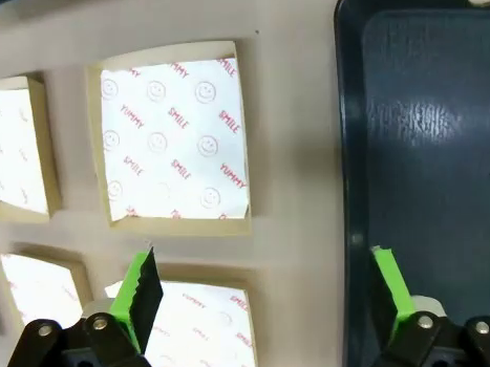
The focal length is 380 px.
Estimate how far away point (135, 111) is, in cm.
32.0
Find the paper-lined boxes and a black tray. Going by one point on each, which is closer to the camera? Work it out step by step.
Paper-lined boxes: pixel (174, 136), depth: about 31.5 cm
Black tray: pixel (474, 156), depth: about 25.8 cm
Compare the depths: 25.8 < 31.5
Answer: black tray
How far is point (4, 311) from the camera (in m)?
0.432
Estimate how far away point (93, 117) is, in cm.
32.2
